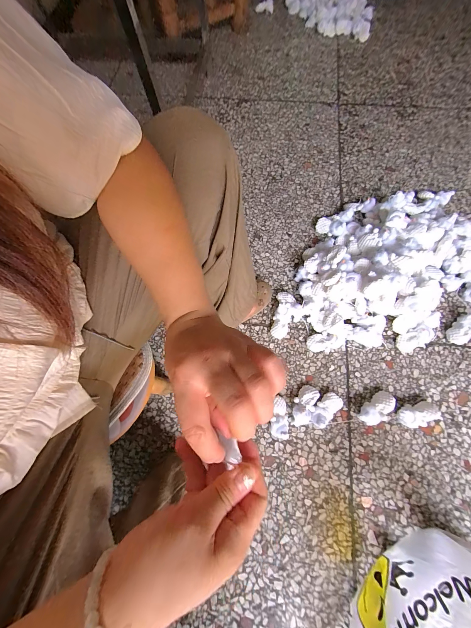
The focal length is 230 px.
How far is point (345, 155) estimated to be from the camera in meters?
0.824

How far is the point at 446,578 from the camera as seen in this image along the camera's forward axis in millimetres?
319

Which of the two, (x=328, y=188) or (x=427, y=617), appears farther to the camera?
(x=328, y=188)

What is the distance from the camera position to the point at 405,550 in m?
0.416

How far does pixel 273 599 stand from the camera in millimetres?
442

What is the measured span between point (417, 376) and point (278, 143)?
0.896 m

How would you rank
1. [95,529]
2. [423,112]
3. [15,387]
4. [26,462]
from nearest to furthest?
[15,387], [26,462], [95,529], [423,112]

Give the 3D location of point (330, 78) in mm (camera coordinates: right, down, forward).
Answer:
(413, -1017, 974)

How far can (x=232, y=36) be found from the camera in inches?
43.56

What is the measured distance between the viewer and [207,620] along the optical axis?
43.7 centimetres

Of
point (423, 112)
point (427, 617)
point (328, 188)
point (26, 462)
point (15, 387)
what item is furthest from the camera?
point (423, 112)

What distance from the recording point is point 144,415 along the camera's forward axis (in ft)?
1.830

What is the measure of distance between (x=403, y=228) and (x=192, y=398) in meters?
0.745

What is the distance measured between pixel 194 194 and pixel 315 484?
23.64 inches

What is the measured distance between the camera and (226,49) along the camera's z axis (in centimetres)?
103.3

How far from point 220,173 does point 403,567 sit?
2.159 ft

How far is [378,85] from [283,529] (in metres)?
1.631

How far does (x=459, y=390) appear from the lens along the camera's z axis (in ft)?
1.772

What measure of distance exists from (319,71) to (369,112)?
1.016ft

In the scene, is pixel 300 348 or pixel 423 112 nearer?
pixel 300 348

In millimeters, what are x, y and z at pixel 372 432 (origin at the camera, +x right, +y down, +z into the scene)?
(315, 270, 521)

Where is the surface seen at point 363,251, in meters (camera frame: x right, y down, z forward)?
(0.359, -0.173, 0.629)
